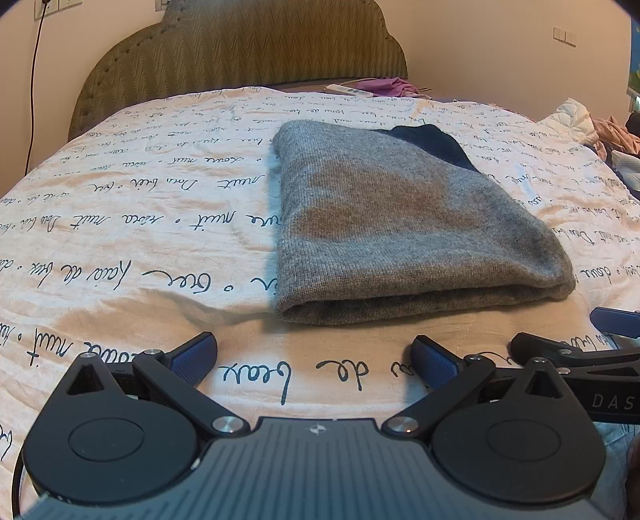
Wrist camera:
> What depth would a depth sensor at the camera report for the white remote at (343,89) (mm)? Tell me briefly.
908 millimeters.
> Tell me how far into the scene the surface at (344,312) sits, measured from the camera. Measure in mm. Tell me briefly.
Maybe 144 millimeters.
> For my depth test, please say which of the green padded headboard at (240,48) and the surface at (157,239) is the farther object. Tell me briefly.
The green padded headboard at (240,48) is the farther one.
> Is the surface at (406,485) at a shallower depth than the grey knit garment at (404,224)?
yes
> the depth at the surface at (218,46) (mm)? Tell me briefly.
Close to 826 millimeters.
